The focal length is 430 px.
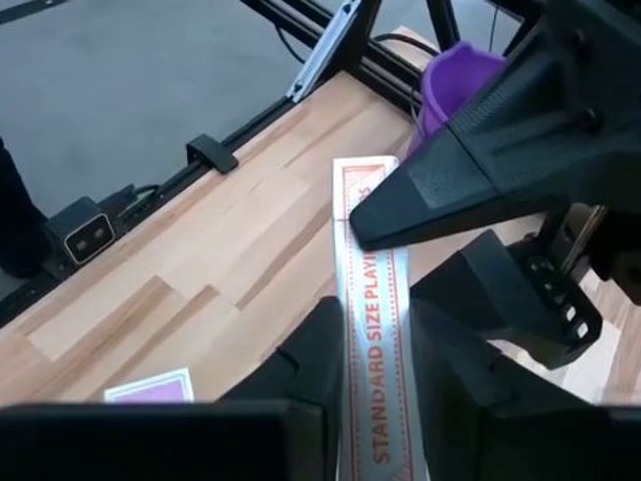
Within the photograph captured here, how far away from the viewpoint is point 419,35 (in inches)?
27.85

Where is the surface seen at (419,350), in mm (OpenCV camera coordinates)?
(20, 22, 86)

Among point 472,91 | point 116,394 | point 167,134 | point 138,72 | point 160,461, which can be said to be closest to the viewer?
point 160,461

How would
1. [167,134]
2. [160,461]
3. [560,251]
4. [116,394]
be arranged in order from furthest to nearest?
[167,134] → [116,394] → [560,251] → [160,461]

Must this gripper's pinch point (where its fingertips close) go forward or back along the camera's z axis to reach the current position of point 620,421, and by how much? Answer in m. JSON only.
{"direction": "back", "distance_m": 0.074}

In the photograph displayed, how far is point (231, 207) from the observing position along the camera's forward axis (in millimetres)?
484

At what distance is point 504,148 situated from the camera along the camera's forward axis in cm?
10.5

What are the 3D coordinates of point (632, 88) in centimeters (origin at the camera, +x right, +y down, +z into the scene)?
(6.8, -3.3, 9.2)

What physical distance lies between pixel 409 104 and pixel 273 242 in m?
0.297

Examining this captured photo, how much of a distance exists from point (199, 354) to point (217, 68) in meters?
1.620

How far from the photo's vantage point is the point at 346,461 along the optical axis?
0.087m

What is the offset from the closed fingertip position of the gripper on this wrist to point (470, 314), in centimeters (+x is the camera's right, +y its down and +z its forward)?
(4.4, 1.0, 6.0)

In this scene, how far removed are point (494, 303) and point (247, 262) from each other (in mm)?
319

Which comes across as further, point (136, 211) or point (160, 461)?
point (136, 211)

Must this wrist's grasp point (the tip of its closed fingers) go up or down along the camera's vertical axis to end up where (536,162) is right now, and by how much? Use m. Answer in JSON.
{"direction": "up", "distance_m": 0.037}

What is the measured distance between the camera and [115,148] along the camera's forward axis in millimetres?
1487

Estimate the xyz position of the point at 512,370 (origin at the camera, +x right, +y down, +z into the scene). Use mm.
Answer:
(30, 21, 68)

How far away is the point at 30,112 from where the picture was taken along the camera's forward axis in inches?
58.91

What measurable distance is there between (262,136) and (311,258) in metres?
0.177

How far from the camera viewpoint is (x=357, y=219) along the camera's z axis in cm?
11.2

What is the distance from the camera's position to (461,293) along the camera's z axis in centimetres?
17.3

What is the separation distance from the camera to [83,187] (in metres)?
1.389

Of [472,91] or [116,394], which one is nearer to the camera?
[116,394]

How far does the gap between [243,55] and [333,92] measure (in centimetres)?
140.5

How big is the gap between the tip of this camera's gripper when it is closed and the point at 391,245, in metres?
0.018

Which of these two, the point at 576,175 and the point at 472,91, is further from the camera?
the point at 472,91

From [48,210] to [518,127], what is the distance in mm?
1495
